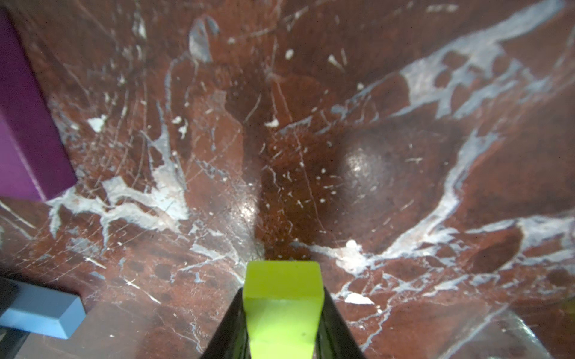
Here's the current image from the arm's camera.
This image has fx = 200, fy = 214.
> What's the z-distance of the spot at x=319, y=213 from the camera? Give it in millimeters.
About 91 millimeters
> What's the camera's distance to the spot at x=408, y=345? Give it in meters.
About 0.140 meters
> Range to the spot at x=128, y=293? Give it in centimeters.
About 13.4 centimeters
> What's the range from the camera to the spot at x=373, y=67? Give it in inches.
About 2.5 inches
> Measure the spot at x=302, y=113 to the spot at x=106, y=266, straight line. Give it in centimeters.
About 14.2 centimeters
